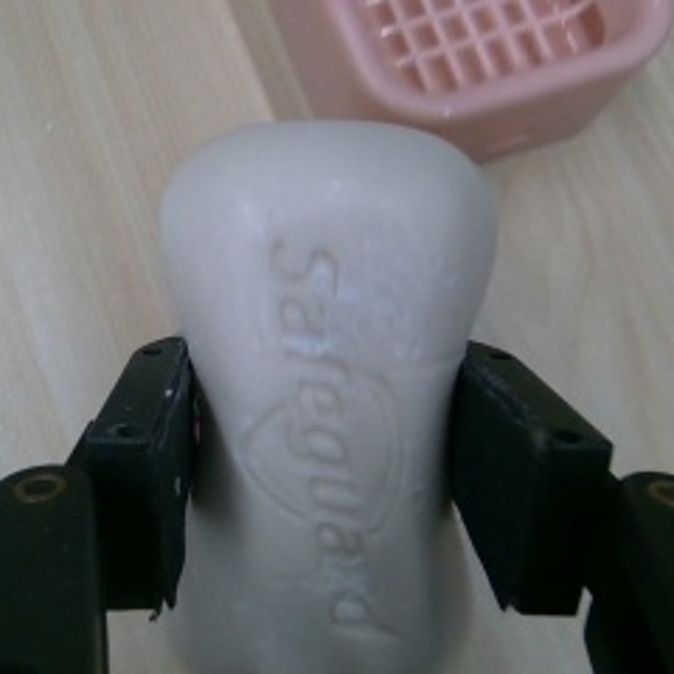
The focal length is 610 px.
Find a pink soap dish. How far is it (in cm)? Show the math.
Pixel: (495, 74)
Edge pixels: (301, 80), (624, 80)
Span in pixels = 624 − 301 = 323 px
Actual span ≈ 8.1 cm
Depth = focal length × actual span / span in pixels = 610 × 8.1 / 323 = 15.3 cm
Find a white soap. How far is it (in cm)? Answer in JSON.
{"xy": [329, 214], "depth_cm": 7.2}
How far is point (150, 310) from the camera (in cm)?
16.0
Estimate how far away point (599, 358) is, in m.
0.166
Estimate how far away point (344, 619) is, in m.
0.073
